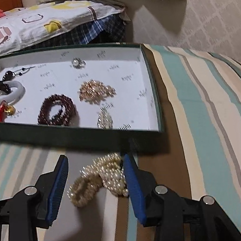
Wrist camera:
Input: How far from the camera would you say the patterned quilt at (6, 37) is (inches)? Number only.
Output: 21
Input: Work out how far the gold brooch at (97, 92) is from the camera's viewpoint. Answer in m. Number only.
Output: 0.22
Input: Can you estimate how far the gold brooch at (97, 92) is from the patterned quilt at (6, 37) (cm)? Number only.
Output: 66
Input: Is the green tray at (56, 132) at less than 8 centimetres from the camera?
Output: no
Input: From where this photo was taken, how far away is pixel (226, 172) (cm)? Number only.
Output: 15
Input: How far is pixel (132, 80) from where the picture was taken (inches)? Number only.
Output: 10
